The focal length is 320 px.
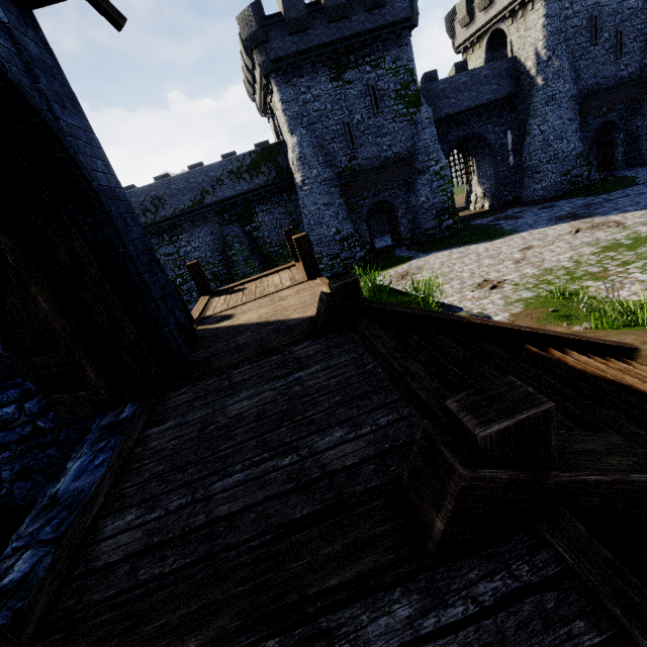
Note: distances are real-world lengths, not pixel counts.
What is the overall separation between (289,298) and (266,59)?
21.4m

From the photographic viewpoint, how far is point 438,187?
24609 mm

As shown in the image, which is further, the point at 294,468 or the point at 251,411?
the point at 251,411

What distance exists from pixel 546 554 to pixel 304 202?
24.5 metres

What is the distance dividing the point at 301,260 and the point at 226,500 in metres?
5.42

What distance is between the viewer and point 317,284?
6.63m

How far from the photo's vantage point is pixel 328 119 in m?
22.4

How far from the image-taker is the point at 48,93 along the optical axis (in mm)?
3764

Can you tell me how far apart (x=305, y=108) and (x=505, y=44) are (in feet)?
70.0

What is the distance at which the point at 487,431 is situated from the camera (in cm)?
139

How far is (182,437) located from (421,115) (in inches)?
1073

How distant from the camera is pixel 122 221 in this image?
14.7ft

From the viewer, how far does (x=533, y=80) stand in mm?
25281

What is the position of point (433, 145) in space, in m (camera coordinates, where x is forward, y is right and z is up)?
(24.02, 8.14, 13.25)

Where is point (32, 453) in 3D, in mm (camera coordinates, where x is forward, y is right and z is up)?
(4621, -4152, -1856)

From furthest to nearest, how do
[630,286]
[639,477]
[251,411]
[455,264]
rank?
[455,264]
[630,286]
[251,411]
[639,477]

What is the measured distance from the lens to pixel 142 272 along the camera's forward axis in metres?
3.96

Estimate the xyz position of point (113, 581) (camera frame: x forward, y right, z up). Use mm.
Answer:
(1930, -1251, -1541)

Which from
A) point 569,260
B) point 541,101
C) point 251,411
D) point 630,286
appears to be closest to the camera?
point 251,411

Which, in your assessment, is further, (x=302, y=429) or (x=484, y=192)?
(x=484, y=192)

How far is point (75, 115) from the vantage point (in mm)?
4250

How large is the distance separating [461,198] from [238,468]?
151ft

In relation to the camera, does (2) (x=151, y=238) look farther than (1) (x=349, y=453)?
Yes
